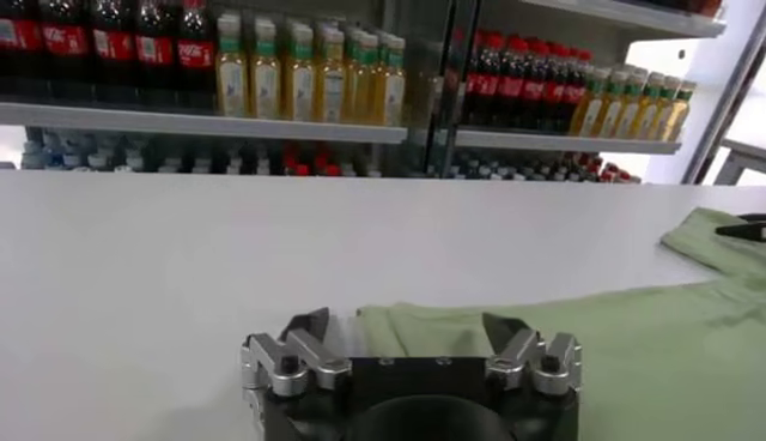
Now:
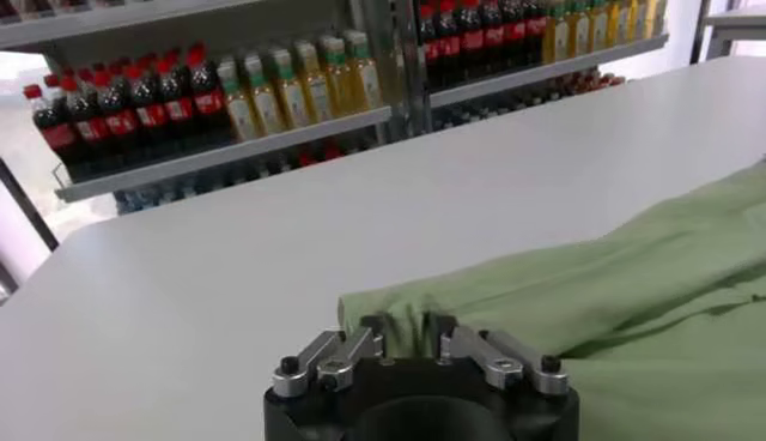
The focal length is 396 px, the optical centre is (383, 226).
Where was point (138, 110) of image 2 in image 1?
[95, 33]
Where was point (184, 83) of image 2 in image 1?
[171, 21]
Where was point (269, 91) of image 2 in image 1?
[275, 67]
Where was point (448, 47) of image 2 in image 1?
[485, 85]
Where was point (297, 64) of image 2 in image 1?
[317, 46]
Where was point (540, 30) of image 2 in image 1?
[576, 99]
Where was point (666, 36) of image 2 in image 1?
[678, 145]
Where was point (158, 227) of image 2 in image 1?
[77, 208]
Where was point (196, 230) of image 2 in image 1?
[147, 235]
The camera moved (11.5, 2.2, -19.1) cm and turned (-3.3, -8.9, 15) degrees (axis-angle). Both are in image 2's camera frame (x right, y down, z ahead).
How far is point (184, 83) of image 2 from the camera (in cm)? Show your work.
Same point in image 1: (171, 21)
Lens distortion: small
Without the rotation = (171, 21) rotated by (3.3, 8.9, -15) degrees = (195, 60)
Parallax in y = 60 - 83 = -23 px
Pixels from centre = 60 - 226 = -166 px
Depth = (focal length × move down - pixels from centre × move ahead) / parallax = (396 × 2.2 - (-166) × (-19.1)) / (-23) = (871.2 - 3170.6) / (-23) = -2299.4 / (-23) = 100.0 cm
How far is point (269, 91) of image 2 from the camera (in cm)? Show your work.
Same point in image 1: (275, 67)
Lens distortion: small
Without the rotation = (275, 67) rotated by (3.3, 8.9, -15) degrees = (297, 72)
Parallax in x = 297 - 269 = 28 px
Pixels from centre = 297 - 383 = -86 px
Depth = (focal length × move right - pixels from centre × move ahead) / parallax = (396 × 11.5 - (-86) × (-19.1)) / 28 = (4554 - 1642.6) / 28 = 2911.4 / 28 = 104.0 cm
